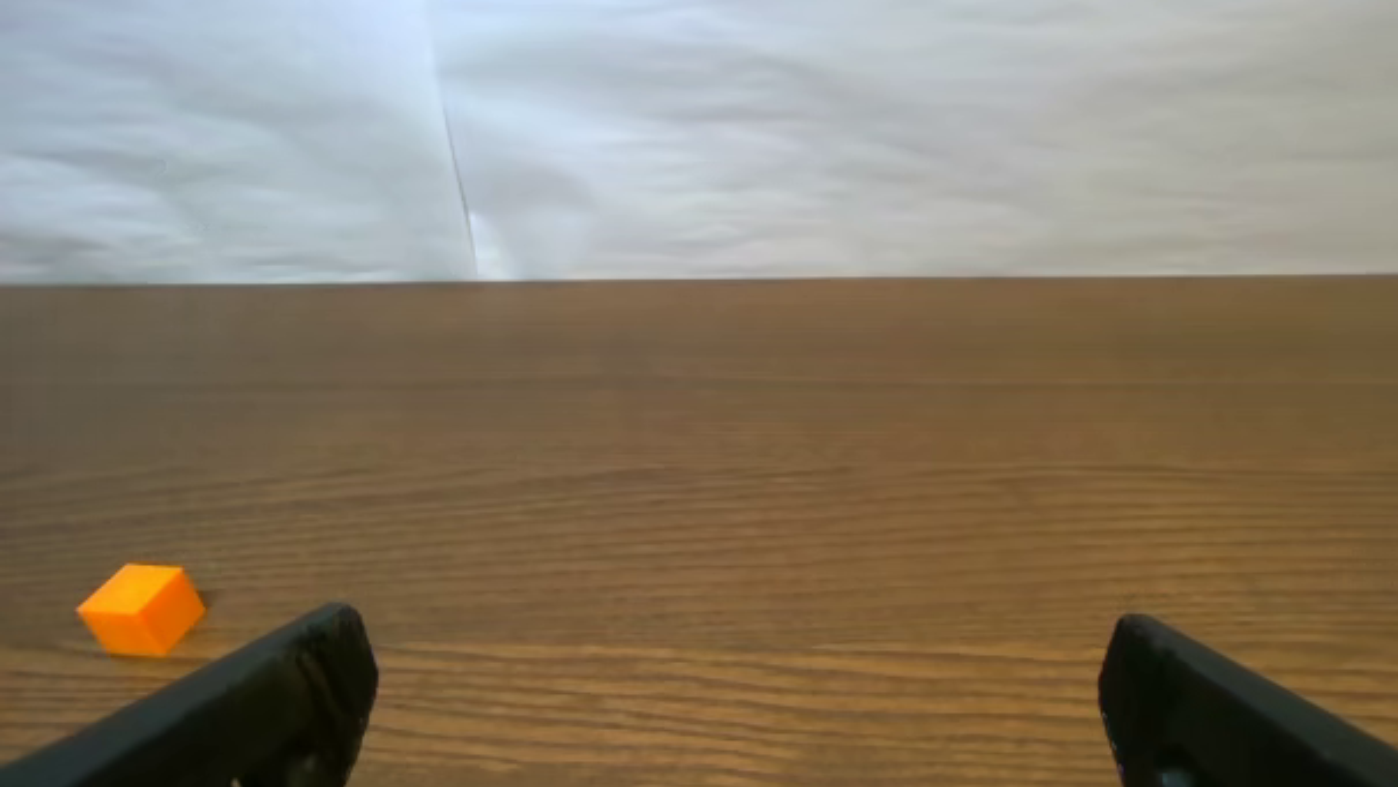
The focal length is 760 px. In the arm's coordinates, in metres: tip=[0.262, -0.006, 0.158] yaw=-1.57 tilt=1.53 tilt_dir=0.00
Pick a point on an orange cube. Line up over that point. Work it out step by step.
Orange cube: pixel (141, 610)
Spot straight below the gripper: below the picture
Offset right in the picture ~ -0.247 m
Offset up in the picture ~ 0.149 m
Picture right, in the arm's axes = (cos(yaw), sin(yaw)) = (cos(-1.57), sin(-1.57)) = (0.001, -1.000)
Picture up, in the arm's axes = (-sin(yaw), cos(yaw)) = (1.000, 0.001)
Move = offset right * picture right + offset up * picture up = -0.247 * (0.001, -1.000) + 0.149 * (1.000, 0.001) = (0.149, 0.247) m
New position = tip + move = (0.262, -0.006) + (0.149, 0.247) = (0.411, 0.241) m
Distance to move = sqrt(0.149**2 + 0.247**2) = 0.288 m
Lined up before the move (within 0.02 m)? 0.288 >= 0.02, so no
